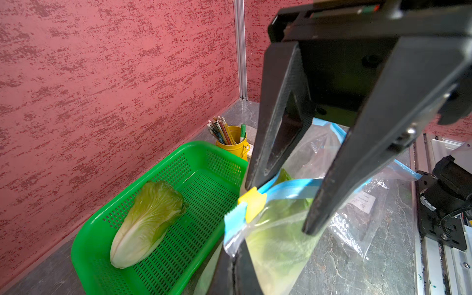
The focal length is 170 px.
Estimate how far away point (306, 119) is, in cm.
12.1
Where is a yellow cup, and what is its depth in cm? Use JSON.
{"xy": [240, 150], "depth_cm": 49.1}
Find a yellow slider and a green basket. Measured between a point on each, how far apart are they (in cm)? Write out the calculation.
Yellow slider: pixel (253, 197), depth ≈ 8.7 cm
Green basket: pixel (200, 169), depth ≈ 56.3 cm
Offset in the image plane ≈ 13.3 cm
Depth offset = 56.3 - 8.7 = 47.6 cm
Total distance = sqrt(offset in the image plane^2 + depth offset^2) = sqrt(13.3^2 + 47.6^2) = 49.4 cm
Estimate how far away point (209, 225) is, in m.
0.429
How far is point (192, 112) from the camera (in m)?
0.703
